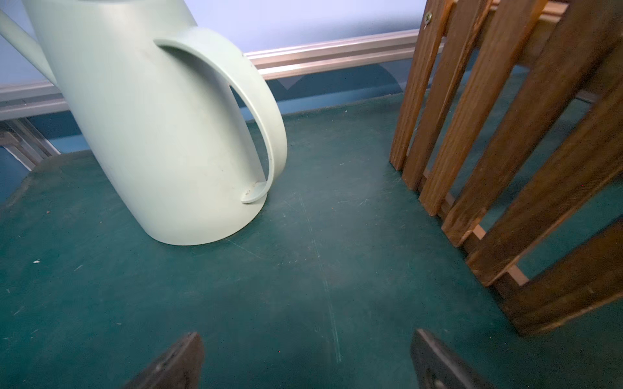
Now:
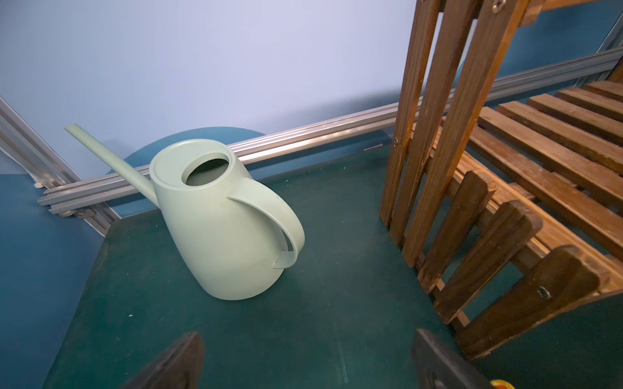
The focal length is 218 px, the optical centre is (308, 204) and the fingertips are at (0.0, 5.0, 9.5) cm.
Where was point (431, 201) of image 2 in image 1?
[486, 84]
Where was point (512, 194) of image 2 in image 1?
out of view
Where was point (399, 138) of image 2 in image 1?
[434, 10]
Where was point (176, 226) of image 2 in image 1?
[73, 94]
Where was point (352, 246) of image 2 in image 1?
[352, 190]
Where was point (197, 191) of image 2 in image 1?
[97, 9]
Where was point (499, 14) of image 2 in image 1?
out of view
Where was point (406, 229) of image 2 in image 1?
[429, 161]
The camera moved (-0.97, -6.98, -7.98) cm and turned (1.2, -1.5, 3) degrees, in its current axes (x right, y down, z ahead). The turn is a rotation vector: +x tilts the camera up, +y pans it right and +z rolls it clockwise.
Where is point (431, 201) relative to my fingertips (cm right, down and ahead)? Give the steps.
Match in image 1: (486, 84)
Lens distortion: small
Corrected for the turn = (486, 84) rotated by (-1.2, 1.5, -3) degrees = (487, 78)
Parallax in y = 78 - 201 = -123 px
Pixels from centre = 78 - 204 = -126 px
Depth = (focal length × move down - pixels from centre × move ahead) / parallax = (218 × (-6.98) - (-126) × (-7.98)) / (-123) = (-1521.64 - 1005.48) / (-123) = -2527.12 / (-123) = 20.5 cm
Right of the camera = (x - centre x) × depth / focal length = (431 - 308) × 20.5 / 218 = 11.6 cm
Down from the camera = (y - centre y) × depth / focal length = (201 - 204) × 20.5 / 218 = -0.3 cm
From the fingertips = (right, down, depth) - fingertips = (11.6, -0.3, 20.5) - (0.0, 5.0, 9.5) = (11.6, -5.3, 11.0) cm
Would the fingertips close on that exact spot? no
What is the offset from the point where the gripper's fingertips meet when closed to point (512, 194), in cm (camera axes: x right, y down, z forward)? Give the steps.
Match in image 1: out of view, so can't triangulate
Depth ≈ 16.3 cm
Right of the camera ≈ 15.4 cm
Down from the camera ≈ -0.7 cm
From the fingertips = (right, down, depth) - fingertips = (15.4, -0.7, 16.3) - (0.0, 5.0, 9.5) = (15.4, -5.7, 6.8) cm
Would the fingertips close on that exact spot? no
